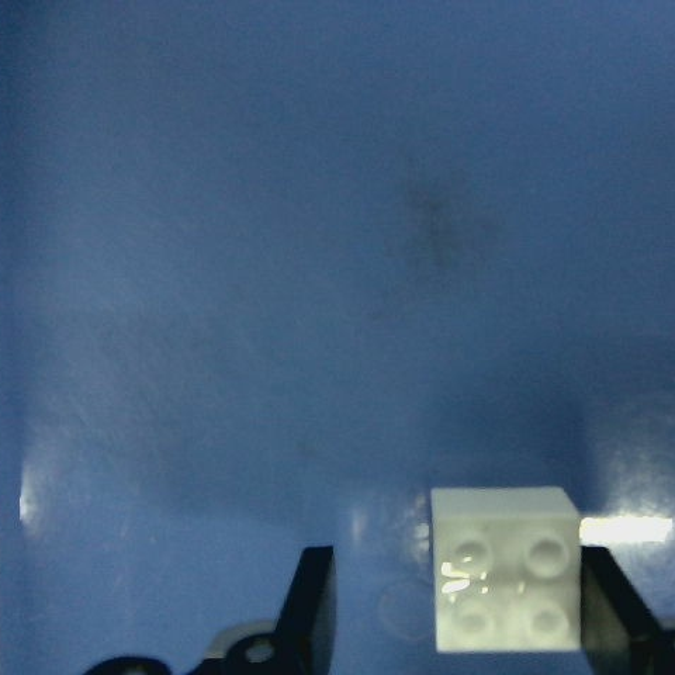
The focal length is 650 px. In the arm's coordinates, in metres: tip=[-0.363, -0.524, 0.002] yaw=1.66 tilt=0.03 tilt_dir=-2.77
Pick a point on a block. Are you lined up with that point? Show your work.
Block: at (508, 549)
Spot straight below the gripper: (460, 574)
Offset right in the picture ≈ 0.010 m
Offset up in the picture ≈ 0.011 m
Picture right, in the arm's axes = (cos(yaw), sin(yaw)) = (cos(1.66), sin(1.66)) = (-0.089, 0.996)
Picture up, in the arm's axes = (-sin(yaw), cos(yaw)) = (-0.996, -0.089)
Move = offset right * picture right + offset up * picture up = 0.010 * (-0.089, 0.996) + 0.011 * (-0.996, -0.089) = (-0.012, 0.009) m
New position = tip + move = (-0.363, -0.524) + (-0.012, 0.009) = (-0.375, -0.515) m
Distance to move = sqrt((-0.012)^2 + 0.009^2) = 0.015 m
Lined up (within 0.02 m)? 0.015 < 0.02, so yes
